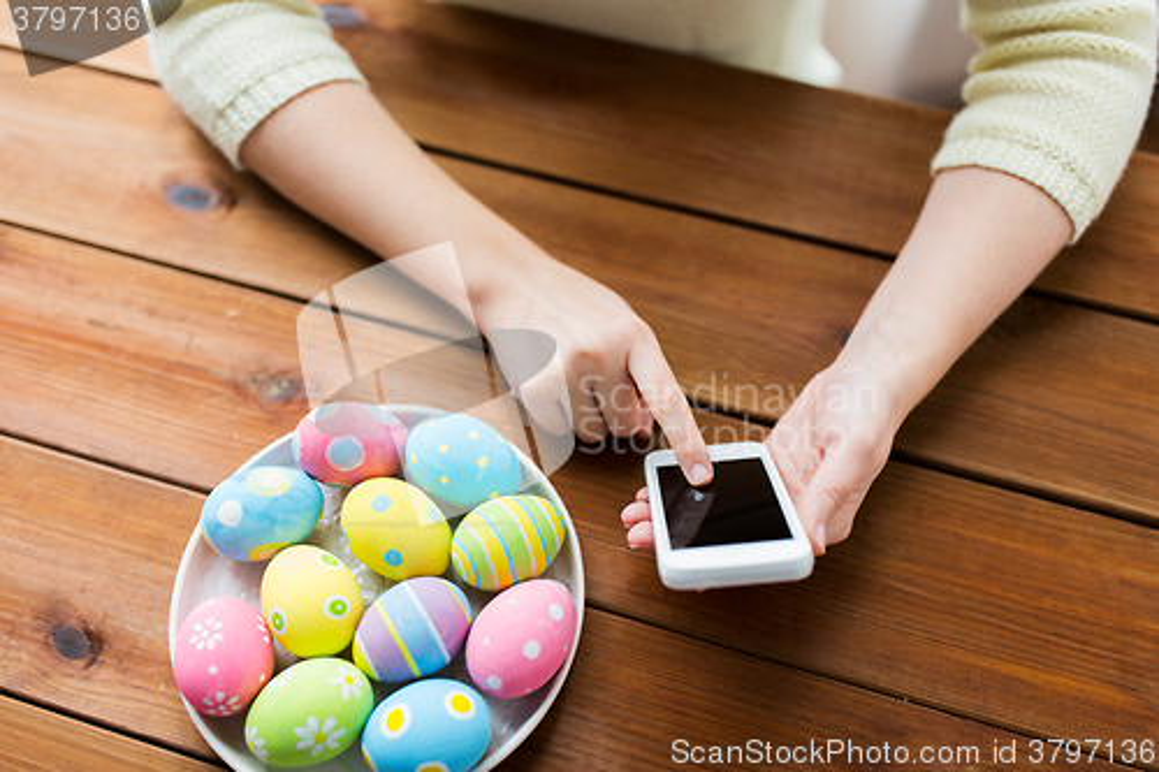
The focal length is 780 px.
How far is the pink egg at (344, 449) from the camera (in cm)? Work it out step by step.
Edges: (293, 442), (405, 442)
Real size across the view ~ 8.7 cm
Size in the image = 405 - 293 = 112 px
Distance from the camera = focal length * real size / size in the image = 780 * 8.7 / 112 = 60.6 cm
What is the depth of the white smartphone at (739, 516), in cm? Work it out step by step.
Edges: (653, 542), (810, 542)
Real size across the view ~ 11.2 cm
Size in the image = 810 - 653 = 157 px
Distance from the camera = focal length * real size / size in the image = 780 * 11.2 / 157 = 55.6 cm
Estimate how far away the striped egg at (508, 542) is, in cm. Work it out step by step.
Edges: (451, 539), (564, 539)
Real size across the view ~ 8.3 cm
Size in the image = 564 - 451 = 113 px
Distance from the camera = focal length * real size / size in the image = 780 * 8.3 / 113 = 57.3 cm
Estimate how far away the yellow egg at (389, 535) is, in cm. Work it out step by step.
Edges: (341, 529), (450, 529)
Real size across the view ~ 8.0 cm
Size in the image = 450 - 341 = 109 px
Distance from the camera = focal length * real size / size in the image = 780 * 8.0 / 109 = 57.2 cm
